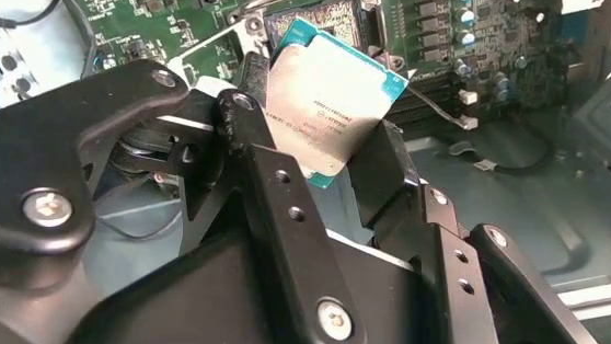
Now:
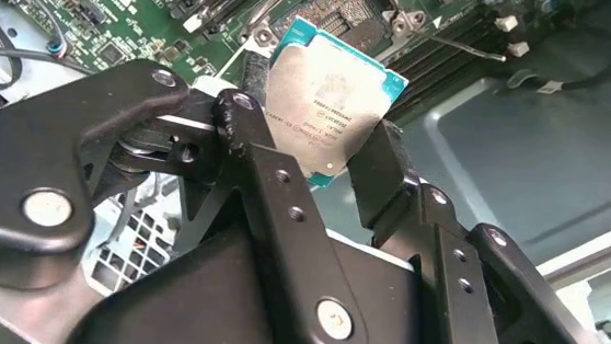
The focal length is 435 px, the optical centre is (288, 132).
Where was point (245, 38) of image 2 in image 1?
[235, 20]
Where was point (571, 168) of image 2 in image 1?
hidden
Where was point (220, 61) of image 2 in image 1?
[202, 32]
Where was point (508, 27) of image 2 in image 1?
[468, 101]
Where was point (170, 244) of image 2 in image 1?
hidden
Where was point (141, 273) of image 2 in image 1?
hidden
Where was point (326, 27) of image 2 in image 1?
hidden
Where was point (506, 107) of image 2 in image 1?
[442, 170]
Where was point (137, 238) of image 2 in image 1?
hidden
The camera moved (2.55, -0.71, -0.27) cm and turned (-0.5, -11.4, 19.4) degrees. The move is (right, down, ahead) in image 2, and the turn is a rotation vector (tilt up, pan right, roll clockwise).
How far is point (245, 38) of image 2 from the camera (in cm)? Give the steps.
Match in image 1: (235, 20)
Lens distortion: small
Corrected for the turn = (235, 20) rotated by (0.5, 11.4, -19.4) degrees = (286, 27)
Shift in x = 286 - 245 = 41 px
Pixels from centre = 286 - 288 = -2 px
Depth = (focal length * move right - pixels from centre * move ahead) / shift = (435 * 2.55 - (-2) * (-0.27)) / 41 = (1109.25 - 0.54) / 41 = 1108.71 / 41 = 27.0 cm
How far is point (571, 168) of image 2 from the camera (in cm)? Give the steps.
Match in image 1: hidden, so can't triangulate
Depth ~ 21.1 cm
